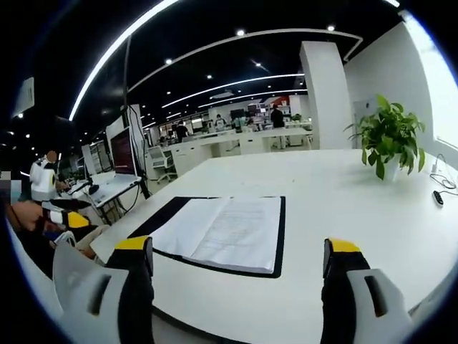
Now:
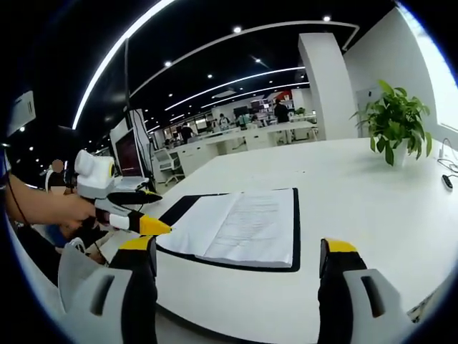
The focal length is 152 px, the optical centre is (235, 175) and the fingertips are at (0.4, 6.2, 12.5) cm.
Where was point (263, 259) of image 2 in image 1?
[246, 263]
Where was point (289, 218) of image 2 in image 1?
[274, 225]
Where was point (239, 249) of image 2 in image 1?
[224, 252]
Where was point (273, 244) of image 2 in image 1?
[256, 250]
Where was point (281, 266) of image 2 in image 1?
[263, 272]
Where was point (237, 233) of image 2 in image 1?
[223, 238]
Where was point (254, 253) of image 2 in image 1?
[238, 257]
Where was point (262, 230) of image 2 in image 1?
[247, 236]
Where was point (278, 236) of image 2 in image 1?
[262, 242]
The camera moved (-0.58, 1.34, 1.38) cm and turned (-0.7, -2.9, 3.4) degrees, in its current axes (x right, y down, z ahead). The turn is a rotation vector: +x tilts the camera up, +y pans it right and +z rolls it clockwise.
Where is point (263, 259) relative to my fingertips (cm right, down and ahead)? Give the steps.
In image 1: (246, 263)
Lens distortion: too large to triangulate
Estimated depth ≈ 25.1 cm
Right of the camera ≈ 5.2 cm
Down from the camera ≈ 15.6 cm
From the fingertips = (right, down, depth) - fingertips = (5.2, 15.6, 25.1) - (0.4, 6.2, 12.5) = (4.8, 9.4, 12.6) cm
Would the fingertips close on that exact spot? no
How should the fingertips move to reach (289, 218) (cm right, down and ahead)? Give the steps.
In image 1: (274, 225)
Lens distortion: small
With the camera's turn undone = (274, 225) rotated by (0.7, 2.9, -3.4) degrees = (285, 221)
Shift in x = 285 - 289 = -4 px, too small to triangulate
Estimated depth ≈ 34.6 cm
Right of the camera ≈ 13.3 cm
Down from the camera ≈ 10.4 cm
From the fingertips = (right, down, depth) - fingertips = (13.3, 10.4, 34.6) - (0.4, 6.2, 12.5) = (12.9, 4.2, 22.1) cm
Would the fingertips close on that exact spot? no
